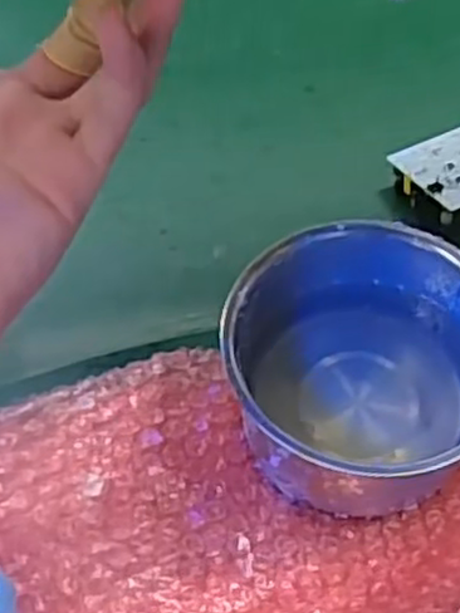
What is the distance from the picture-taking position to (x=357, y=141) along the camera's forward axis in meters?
0.533

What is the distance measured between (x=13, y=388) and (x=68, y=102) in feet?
0.554

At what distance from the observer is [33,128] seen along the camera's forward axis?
30.3 centimetres

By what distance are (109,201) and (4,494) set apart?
0.198 metres

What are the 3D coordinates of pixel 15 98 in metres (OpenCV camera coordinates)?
(-0.071, -0.069, 0.307)

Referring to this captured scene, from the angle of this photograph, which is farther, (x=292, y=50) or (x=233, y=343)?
(x=292, y=50)

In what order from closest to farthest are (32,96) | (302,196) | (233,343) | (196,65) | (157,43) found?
(157,43)
(32,96)
(233,343)
(302,196)
(196,65)

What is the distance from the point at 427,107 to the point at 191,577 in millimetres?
345

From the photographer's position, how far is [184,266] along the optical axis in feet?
1.569

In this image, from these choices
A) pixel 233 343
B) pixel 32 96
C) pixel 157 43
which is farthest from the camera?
pixel 233 343

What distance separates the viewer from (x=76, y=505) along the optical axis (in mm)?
358

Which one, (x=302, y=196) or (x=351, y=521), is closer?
(x=351, y=521)

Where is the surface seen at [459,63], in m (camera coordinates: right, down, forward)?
(0.156, -0.164, 0.581)

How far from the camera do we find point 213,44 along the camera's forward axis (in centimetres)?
57.6

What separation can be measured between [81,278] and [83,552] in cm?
16.8

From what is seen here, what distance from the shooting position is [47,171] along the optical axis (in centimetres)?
29.2

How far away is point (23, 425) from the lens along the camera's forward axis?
0.383m

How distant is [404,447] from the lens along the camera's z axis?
38.2 cm

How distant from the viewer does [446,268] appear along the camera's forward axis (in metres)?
0.379

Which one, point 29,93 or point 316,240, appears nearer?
point 29,93

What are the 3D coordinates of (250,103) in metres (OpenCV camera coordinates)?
(0.014, -0.126, 0.553)

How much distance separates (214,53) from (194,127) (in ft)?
0.211

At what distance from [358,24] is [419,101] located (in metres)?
0.084
